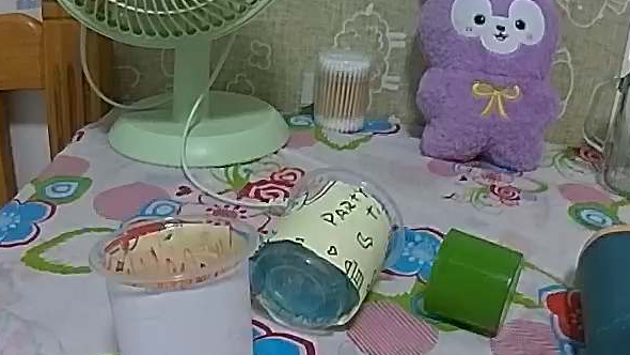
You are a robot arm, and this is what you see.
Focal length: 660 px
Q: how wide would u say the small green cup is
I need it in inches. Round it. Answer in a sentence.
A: I'd say 2 inches.
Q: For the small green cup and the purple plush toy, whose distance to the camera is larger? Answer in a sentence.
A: The purple plush toy is the more distant one.
